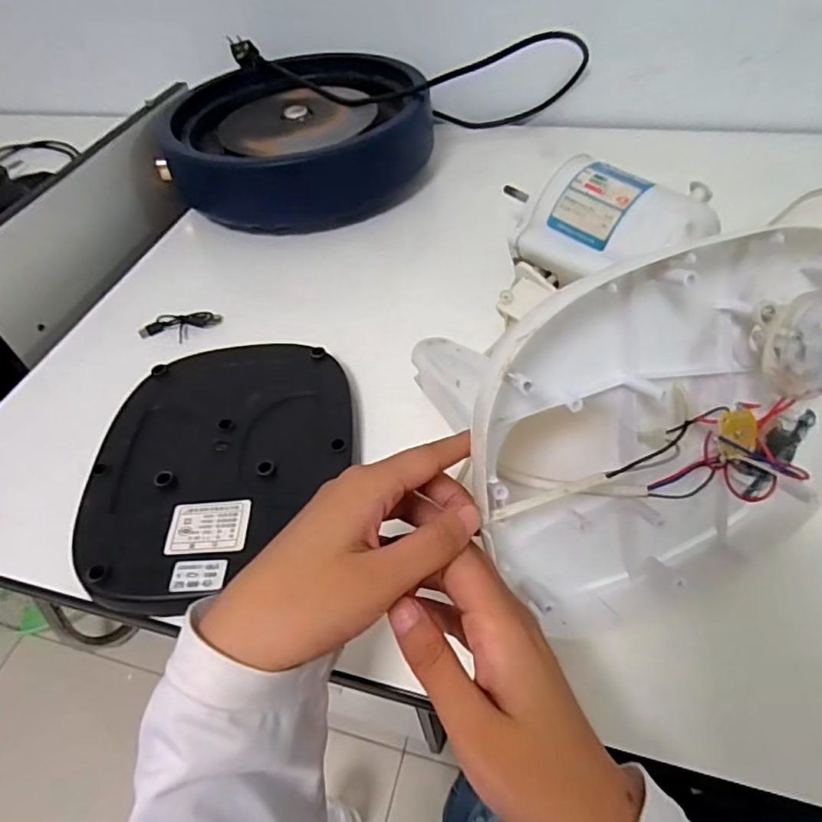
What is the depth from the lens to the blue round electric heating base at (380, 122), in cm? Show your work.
Edge pixels: (166, 117), (551, 106)
Physical size across the view: about 46.4 cm
Size in the image = sqrt((551 - 166)^2 + (117 - 106)^2) = 385 px
Focal length: about 570 px
Distance = focal length * physical size / size in the image = 570 * 46.4 / 385 = 68.7 cm
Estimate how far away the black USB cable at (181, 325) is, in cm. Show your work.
Edge pixels: (138, 331), (220, 324)
Physical size across the view: about 7.5 cm
Size in the image = sqrt((220 - 138)^2 + (331 - 324)^2) = 82 px
Distance = focal length * physical size / size in the image = 570 * 7.5 / 82 = 52.1 cm
